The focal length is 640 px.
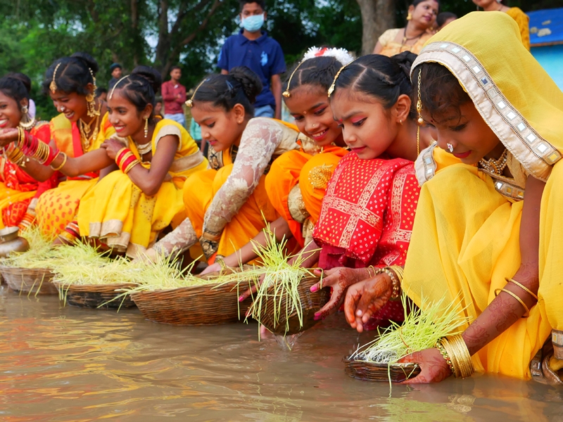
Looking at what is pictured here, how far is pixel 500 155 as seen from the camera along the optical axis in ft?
8.05

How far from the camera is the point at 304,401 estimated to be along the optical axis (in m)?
2.15

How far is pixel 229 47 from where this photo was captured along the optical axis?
23.5ft

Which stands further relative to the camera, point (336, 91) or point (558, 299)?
point (336, 91)

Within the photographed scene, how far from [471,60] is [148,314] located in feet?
7.05

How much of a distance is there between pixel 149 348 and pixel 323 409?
1.17 meters

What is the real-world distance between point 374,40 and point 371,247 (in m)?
7.31

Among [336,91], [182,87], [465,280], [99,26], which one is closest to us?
[465,280]

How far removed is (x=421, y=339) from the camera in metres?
2.35

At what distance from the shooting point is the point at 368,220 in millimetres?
2949

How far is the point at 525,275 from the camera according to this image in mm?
2242

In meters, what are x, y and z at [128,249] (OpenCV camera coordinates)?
(-1.14, 0.29, 4.76)

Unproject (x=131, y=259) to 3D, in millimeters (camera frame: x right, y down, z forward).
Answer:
(-1133, 371, 4848)

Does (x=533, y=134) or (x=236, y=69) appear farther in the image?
(x=236, y=69)

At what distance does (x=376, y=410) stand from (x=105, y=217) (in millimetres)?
3165

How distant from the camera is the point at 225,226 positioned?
13.6ft

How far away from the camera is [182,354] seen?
282cm

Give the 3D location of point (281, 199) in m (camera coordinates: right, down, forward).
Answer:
(0.00, -0.07, 3.68)

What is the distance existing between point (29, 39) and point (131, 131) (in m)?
25.7

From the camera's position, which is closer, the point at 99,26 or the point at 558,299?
the point at 558,299

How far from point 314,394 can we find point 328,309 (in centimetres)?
47

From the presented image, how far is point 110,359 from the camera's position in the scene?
2756 millimetres

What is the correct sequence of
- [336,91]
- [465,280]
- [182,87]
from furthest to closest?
[182,87]
[336,91]
[465,280]
